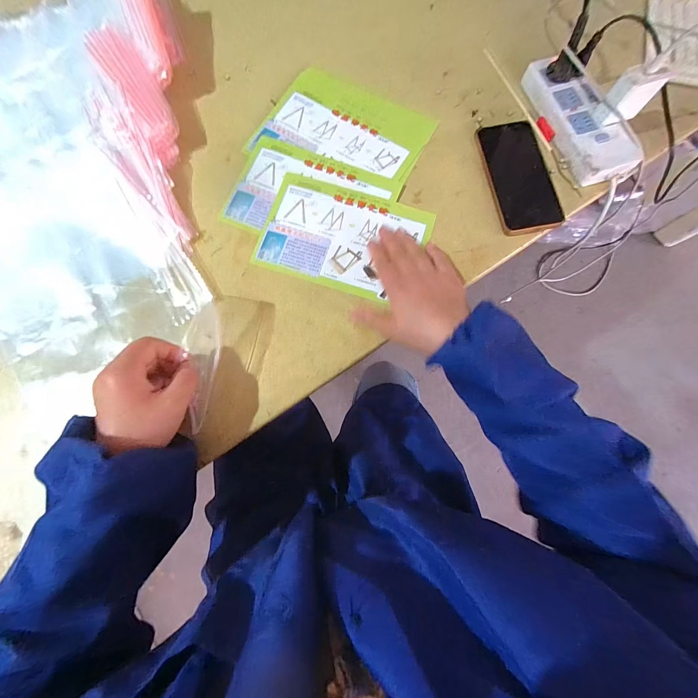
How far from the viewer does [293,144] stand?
42.8 cm

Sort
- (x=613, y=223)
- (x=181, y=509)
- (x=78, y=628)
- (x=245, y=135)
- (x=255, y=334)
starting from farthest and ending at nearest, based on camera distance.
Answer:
(x=613, y=223) → (x=245, y=135) → (x=255, y=334) → (x=181, y=509) → (x=78, y=628)

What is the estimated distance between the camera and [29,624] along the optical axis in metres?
0.223

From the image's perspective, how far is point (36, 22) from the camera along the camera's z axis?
1.443 feet

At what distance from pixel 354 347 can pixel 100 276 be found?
32.6cm

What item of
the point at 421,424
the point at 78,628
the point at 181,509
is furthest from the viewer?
the point at 421,424

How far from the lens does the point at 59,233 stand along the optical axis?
388 millimetres

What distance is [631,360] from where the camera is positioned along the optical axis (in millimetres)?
1049

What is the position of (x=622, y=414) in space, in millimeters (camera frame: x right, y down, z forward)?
(913, 218, 1042)

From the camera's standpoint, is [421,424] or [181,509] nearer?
[181,509]

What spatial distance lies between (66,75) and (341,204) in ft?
1.335

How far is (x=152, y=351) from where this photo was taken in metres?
0.301

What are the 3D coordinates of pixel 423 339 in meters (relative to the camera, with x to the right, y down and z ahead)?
(0.078, -0.010, 0.328)

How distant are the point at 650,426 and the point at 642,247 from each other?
2.034 feet

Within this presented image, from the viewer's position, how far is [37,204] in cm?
38.8

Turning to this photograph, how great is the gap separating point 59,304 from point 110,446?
9.13 inches

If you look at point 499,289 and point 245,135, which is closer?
point 245,135

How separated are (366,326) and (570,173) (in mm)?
347

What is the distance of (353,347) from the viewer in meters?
0.367

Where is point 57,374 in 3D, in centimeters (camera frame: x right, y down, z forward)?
(-33.5, 3.0, 35.9)

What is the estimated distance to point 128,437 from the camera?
268 millimetres

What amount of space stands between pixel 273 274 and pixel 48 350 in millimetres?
277

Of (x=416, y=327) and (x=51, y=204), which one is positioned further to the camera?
(x=51, y=204)
